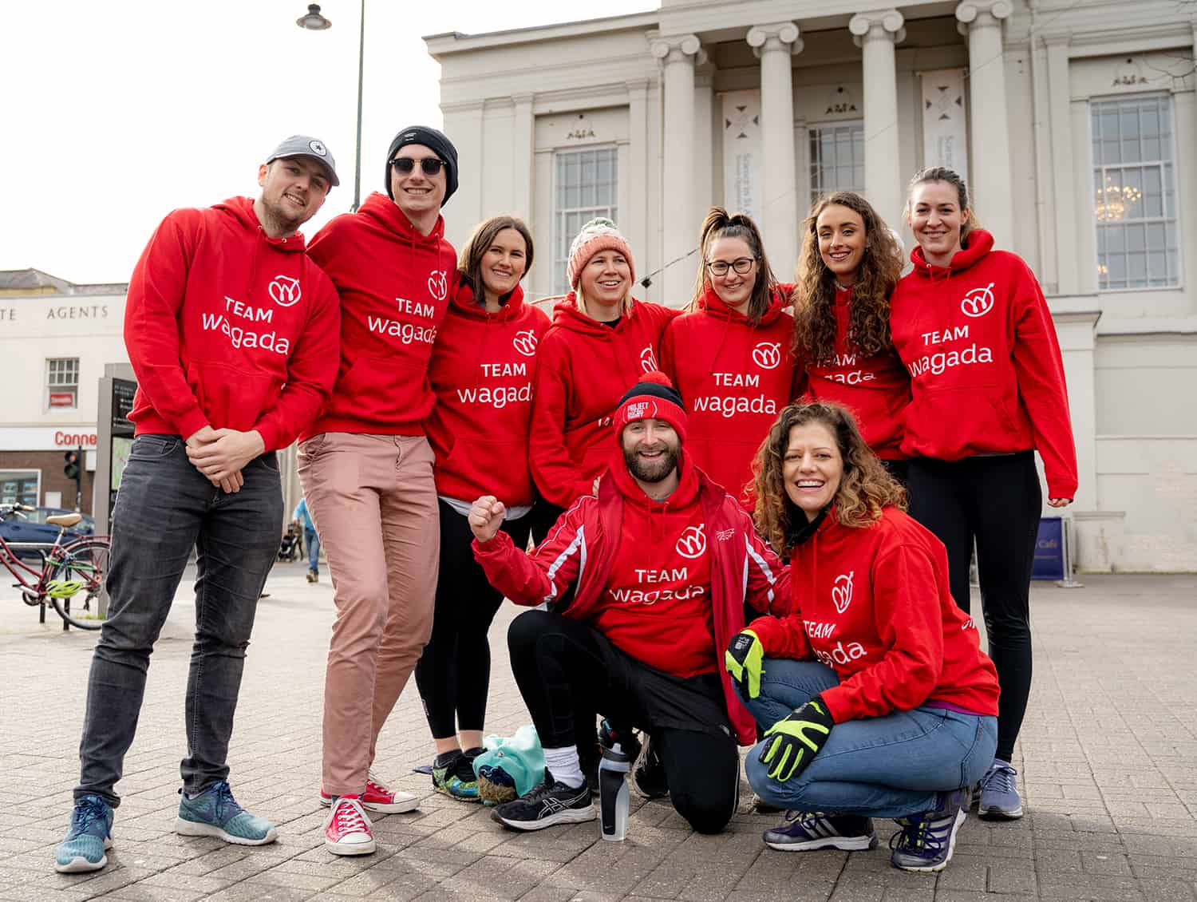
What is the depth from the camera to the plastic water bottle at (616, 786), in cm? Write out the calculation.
Edges: (615, 742), (612, 841)
Actual span parallel to the image plane ≈ 35.3 cm
Apparent span = √((615 − 612)² + (841 − 742)²) = 99 px
Focal length ≈ 1040 px
Distance = focal length × actual span ÷ apparent span = 1040 × 35.3 ÷ 99 = 370.8 cm
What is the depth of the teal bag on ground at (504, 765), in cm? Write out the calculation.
Edges: (475, 778), (544, 756)
Actual span parallel to the image plane ≈ 28.9 cm
Apparent span = √((544 − 475)² + (778 − 756)²) = 72 px
Distance = focal length × actual span ÷ apparent span = 1040 × 28.9 ÷ 72 = 417.4 cm
